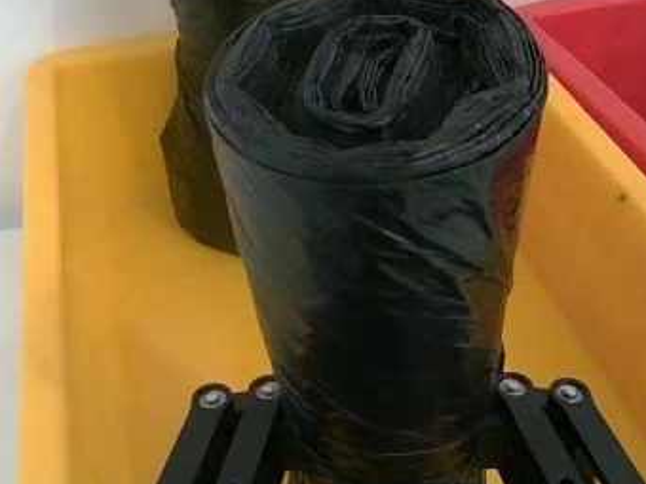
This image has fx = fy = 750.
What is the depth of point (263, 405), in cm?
14.6
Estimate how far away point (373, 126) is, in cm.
10.3
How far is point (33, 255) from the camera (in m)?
0.198
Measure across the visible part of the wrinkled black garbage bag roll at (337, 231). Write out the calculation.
Real size ≈ 3.9 cm
Edge pixels: (236, 231), (517, 231)
Size in the image = 517 − 236 = 281 px
